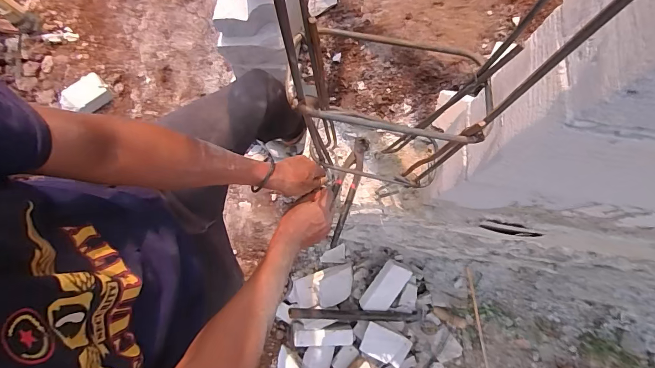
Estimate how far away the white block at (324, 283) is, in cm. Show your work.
Edge pixels: (288, 299), (352, 277)
True size ≈ 24.3 cm
Size in the image = √((352 - 288)² + (299 - 277)²) = 68 px
Focal length ≈ 350 px
Distance = focal length × true size / size in the image = 350 × 24.3 / 68 = 125.1 cm
